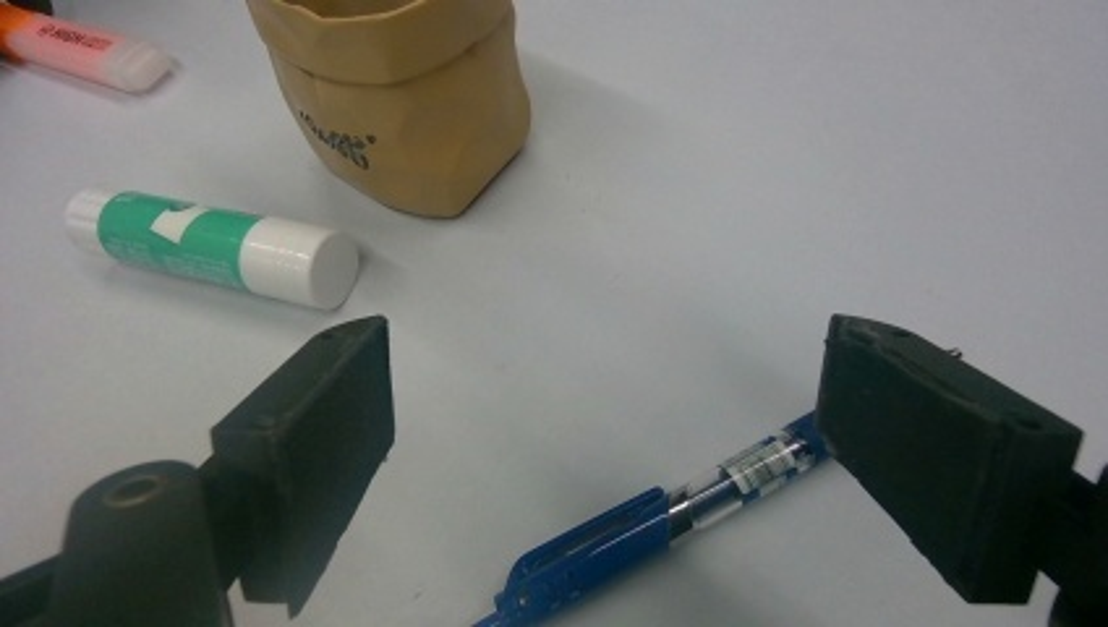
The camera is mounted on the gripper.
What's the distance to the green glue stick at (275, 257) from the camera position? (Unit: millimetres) Approx. 167 millimetres
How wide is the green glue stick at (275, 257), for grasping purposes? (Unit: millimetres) Approx. 23 millimetres
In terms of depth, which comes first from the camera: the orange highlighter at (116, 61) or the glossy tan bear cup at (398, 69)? The glossy tan bear cup
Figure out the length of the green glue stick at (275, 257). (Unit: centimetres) Approx. 9.8 centimetres
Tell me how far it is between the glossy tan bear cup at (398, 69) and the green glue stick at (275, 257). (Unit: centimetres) Approx. 6.6 centimetres
